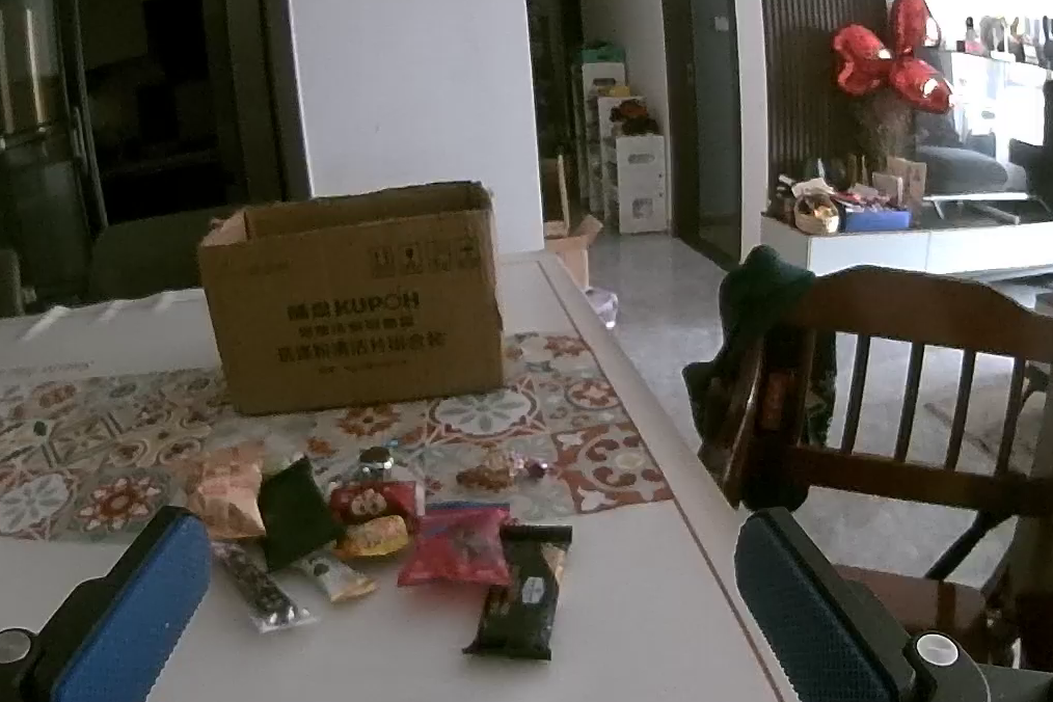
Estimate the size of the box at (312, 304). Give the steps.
True size ~ 22.6 cm
Edges: (211, 316), (495, 283)
Size in pixels = sqrt((495 - 211)**2 + (316 - 283)**2) = 286 px
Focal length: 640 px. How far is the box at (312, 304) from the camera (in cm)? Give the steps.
Depth = focal length * true size / size in pixels = 640 * 22.6 / 286 = 50.6 cm
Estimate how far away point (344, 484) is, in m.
0.419
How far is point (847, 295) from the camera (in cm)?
52.3
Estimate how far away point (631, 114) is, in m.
3.813
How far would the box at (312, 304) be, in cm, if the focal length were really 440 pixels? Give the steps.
Depth = focal length * true size / size in pixels = 440 * 22.6 / 286 = 34.8 cm
